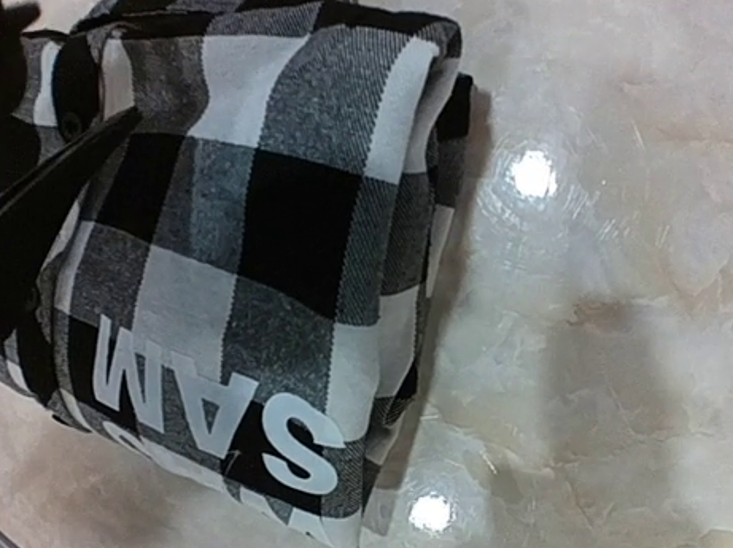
Tell me: the spot at pixel (188,413) or the spot at pixel (438,355), which is nearer the camera?
Answer:
the spot at pixel (188,413)
So how far away from us is the spot at pixel (458,455) in this picture?
Answer:
0.201 metres
Guess how far the spot at pixel (625,8) is from the lens.
Answer:
0.174 metres
Is the spot at pixel (290,372) nearer than 0.09 metres to the camera or not? Answer yes or no.
Answer:
no
Where along the depth axis is the spot at pixel (729,405), counting from the camera?
Answer:
0.164 metres
Is the spot at pixel (463,254) more than 0.1 metres from where the picture was taken? Answer yes or no.
Answer:
yes
